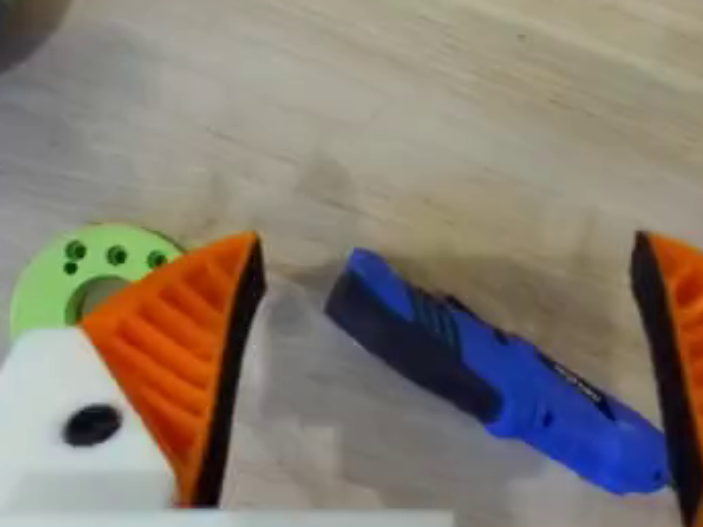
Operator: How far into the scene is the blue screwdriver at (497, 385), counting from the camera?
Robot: about 36 cm
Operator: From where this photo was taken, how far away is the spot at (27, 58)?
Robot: about 41 cm
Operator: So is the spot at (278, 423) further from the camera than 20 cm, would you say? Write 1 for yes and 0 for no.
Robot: 1
